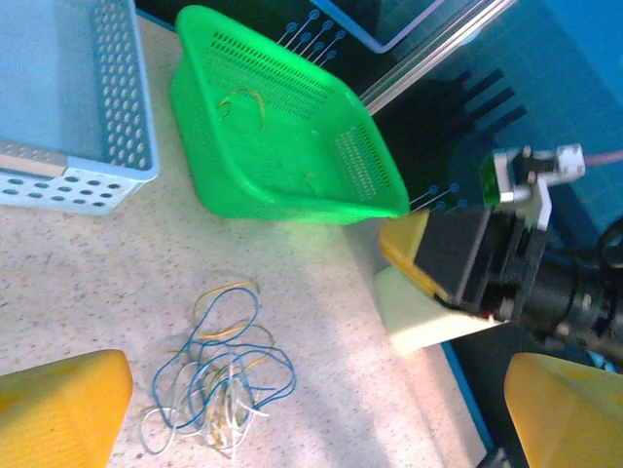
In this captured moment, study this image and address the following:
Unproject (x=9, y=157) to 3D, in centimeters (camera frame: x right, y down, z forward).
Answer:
(-17.7, -4.5, 22.0)

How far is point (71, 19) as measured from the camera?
0.407 m

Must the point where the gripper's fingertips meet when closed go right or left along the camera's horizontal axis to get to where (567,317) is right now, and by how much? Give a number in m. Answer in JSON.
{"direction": "right", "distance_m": 0.161}

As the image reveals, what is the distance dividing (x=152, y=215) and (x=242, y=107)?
0.258 m

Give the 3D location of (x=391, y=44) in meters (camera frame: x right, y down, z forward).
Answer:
(0.159, -0.373, 0.744)

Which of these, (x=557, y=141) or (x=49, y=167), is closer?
(x=49, y=167)

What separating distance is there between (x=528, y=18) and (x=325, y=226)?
52.8cm

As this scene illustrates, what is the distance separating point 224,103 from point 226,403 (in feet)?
1.274

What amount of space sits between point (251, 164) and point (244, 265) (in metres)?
0.157

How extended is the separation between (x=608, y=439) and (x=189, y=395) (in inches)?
12.26

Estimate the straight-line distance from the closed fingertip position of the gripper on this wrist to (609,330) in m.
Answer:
0.233

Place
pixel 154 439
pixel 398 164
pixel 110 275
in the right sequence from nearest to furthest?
1. pixel 154 439
2. pixel 110 275
3. pixel 398 164

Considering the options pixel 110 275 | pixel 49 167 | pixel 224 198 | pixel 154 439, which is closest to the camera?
pixel 49 167

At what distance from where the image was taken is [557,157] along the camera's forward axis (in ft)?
0.873

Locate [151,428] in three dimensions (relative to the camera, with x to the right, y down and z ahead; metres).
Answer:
(-0.121, 0.147, 0.284)

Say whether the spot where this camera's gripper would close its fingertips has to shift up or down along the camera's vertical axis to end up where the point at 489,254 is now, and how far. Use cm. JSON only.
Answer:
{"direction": "up", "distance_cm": 2.1}

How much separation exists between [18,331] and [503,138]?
2.429ft

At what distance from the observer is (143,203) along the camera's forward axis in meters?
0.371

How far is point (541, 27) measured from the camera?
2.147 feet

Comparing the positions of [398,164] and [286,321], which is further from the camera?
[398,164]

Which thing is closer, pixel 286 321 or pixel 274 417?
pixel 274 417

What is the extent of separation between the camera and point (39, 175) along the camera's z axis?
0.841 ft

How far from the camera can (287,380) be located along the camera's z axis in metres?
0.396

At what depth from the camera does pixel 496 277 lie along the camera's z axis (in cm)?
22.5

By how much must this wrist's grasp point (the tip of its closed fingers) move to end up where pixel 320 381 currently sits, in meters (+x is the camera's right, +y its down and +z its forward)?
(0.009, 0.134, 0.337)

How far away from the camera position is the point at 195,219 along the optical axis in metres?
0.408

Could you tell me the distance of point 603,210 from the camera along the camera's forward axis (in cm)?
58.7
